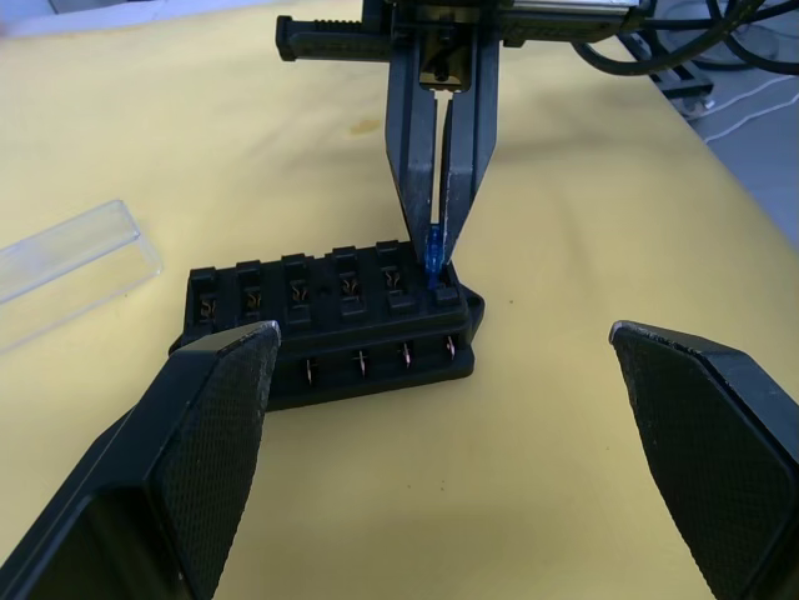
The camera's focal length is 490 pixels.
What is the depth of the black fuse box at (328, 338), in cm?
16.3
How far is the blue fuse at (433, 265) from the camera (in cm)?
15.1
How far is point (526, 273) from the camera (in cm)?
18.9
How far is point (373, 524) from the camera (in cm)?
13.5
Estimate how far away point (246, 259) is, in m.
0.207
